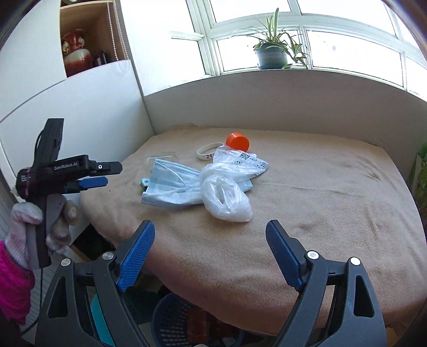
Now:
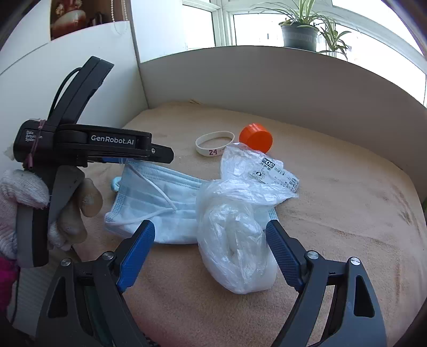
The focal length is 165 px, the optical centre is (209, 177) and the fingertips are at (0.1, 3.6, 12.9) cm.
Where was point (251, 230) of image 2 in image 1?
[231, 184]
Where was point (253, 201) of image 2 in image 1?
[231, 171]
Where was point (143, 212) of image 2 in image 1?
[167, 190]
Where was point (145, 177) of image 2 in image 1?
[167, 168]
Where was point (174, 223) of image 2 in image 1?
[187, 194]
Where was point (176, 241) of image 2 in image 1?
[189, 203]
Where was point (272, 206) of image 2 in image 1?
[247, 177]
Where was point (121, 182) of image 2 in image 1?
[149, 178]
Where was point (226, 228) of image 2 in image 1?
[217, 187]
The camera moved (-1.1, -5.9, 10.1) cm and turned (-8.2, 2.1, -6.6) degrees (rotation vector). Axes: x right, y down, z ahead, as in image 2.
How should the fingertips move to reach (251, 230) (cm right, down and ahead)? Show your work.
In image 1: (231, 184)
Lens distortion: small
With the camera's turn undone = (231, 184) rotated by (8.2, -2.1, 6.6) degrees = (225, 163)
Shift in y = 163 - 230 = -67 px
Pixels from centre = 163 - 177 = -14 px
Depth = (focal length · move down - pixels from centre · move ahead) / shift = (165 · (-5.9) - (-14) · 10.1) / (-67) = (-973.5 - (-141.4)) / (-67) = -832.1 / (-67) = 12.4 cm
Right of the camera ≈ 3.4 cm
Down from the camera ≈ 4.2 cm
Offset = (right, down, depth) - fingertips = (3.4, 4.2, 12.4) - (0.1, 3.6, 12.9) = (3.3, 0.6, -0.5) cm
Between the fingers? maybe
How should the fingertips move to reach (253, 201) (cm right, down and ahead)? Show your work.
In image 1: (231, 171)
Lens distortion: small
With the camera's turn undone = (231, 171) rotated by (8.2, -2.1, 6.6) degrees = (227, 149)
Shift in y = 149 - 201 = -52 px
Pixels from centre = 149 - 177 = -28 px
Depth = (focal length · move down - pixels from centre · move ahead) / shift = (165 · (-5.9) - (-28) · 10.1) / (-52) = (-973.5 - (-282.8)) / (-52) = -690.7 / (-52) = 13.3 cm
Right of the camera = (x - centre x) · depth / focal length = (253 - 209) · 13.3 / 165 = 3.5 cm
Down from the camera = (y - centre y) · depth / focal length = (201 - 177) · 13.3 / 165 = 1.9 cm
Offset = (right, down, depth) - fingertips = (3.5, 1.9, 13.3) - (0.1, 3.6, 12.9) = (3.4, -1.7, 0.4) cm
Between the fingers? maybe
